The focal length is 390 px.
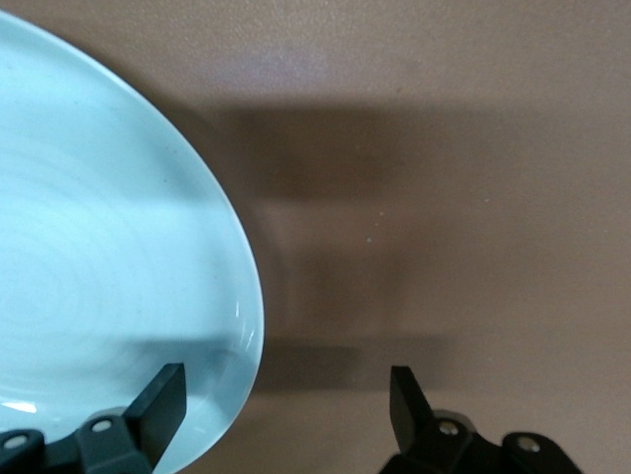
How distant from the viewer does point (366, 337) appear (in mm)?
165

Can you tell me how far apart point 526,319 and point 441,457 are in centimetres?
9.3

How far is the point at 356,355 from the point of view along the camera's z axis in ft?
0.55

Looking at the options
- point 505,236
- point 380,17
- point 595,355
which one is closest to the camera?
point 380,17

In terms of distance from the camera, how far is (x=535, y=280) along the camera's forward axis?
15.7 cm

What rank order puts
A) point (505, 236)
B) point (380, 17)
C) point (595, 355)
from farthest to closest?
point (595, 355) → point (505, 236) → point (380, 17)

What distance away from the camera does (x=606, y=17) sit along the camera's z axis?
4.91 inches

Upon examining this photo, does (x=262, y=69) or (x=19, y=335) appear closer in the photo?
(x=262, y=69)

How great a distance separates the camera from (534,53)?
0.420ft

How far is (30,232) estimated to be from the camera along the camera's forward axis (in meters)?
0.14

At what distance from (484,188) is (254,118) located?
8.8cm

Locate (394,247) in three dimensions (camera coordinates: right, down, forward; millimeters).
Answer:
(31, 4, 151)

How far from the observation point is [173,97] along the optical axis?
130mm

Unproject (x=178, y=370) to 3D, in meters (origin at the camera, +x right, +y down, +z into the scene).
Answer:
(-0.052, 0.051, 0.145)

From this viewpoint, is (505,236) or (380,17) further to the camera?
(505,236)

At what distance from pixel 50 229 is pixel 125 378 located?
0.07 m

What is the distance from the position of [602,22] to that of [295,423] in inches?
7.77

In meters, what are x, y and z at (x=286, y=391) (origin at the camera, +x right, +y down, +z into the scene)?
(-0.013, 0.070, 0.174)

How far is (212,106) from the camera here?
0.432 feet

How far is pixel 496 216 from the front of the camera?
147 mm

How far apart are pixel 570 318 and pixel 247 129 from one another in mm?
155

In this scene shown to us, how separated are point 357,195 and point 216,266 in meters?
0.06

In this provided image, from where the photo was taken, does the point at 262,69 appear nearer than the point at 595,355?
Yes
